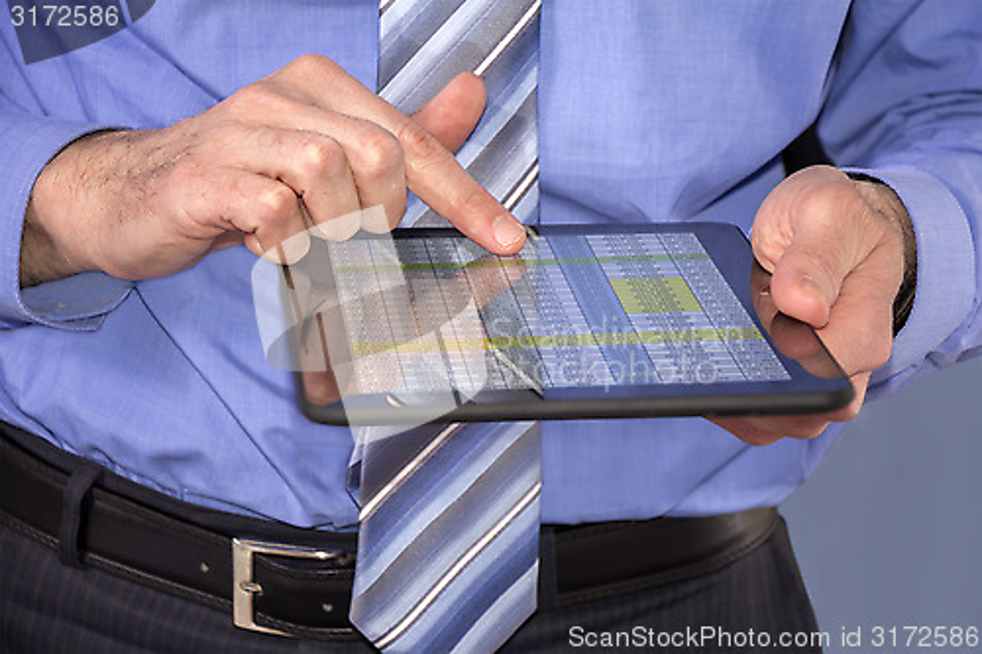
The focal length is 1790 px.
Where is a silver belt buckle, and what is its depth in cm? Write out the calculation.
Location: (252, 586)
Edge pixels: (232, 621), (285, 545)
Apparent size = √((285 - 232)² + (621 - 545)²) = 93 px
True size ≈ 3.8 cm
Depth = focal length · true size / apparent size = 1790 · 3.8 / 93 = 73.1 cm
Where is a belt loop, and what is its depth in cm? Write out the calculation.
Location: (75, 513)
Edge pixels: (65, 564), (83, 466)
Apparent size = √((83 - 65)² + (564 - 466)²) = 100 px
True size ≈ 4.2 cm
Depth = focal length · true size / apparent size = 1790 · 4.2 / 100 = 75.2 cm
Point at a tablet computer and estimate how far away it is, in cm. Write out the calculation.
Location: (550, 330)
Edge pixels: (295, 323), (818, 338)
Apparent size = √((818 - 295)² + (338 - 323)²) = 523 px
True size ≈ 18.2 cm
Depth = focal length · true size / apparent size = 1790 · 18.2 / 523 = 62.3 cm
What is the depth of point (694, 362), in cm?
61.3
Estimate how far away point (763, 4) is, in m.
0.731
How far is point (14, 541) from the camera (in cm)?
78.7
